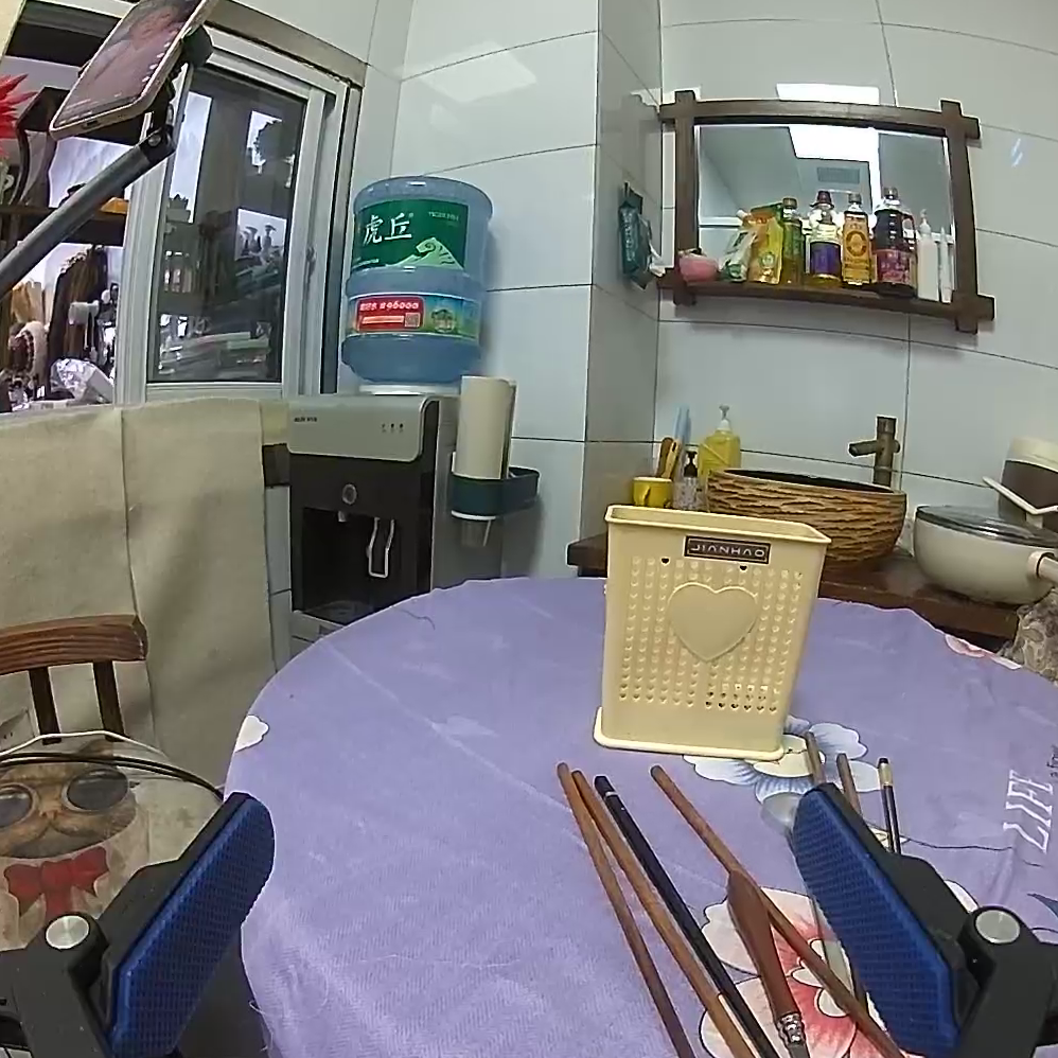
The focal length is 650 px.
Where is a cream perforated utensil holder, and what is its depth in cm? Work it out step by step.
Pixel: (709, 599)
Endpoints: (606, 625), (804, 642)
Span in pixels = sqrt((804 - 606)**2 + (642 - 625)**2) = 199 px
Actual span ~ 12.9 cm
Depth = focal length * actual span / span in pixels = 650 * 12.9 / 199 = 42.1 cm
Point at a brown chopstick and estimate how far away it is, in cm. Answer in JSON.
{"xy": [575, 800], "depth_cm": 36.2}
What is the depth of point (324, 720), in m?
0.443
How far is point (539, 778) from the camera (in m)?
0.387
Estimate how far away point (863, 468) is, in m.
1.284
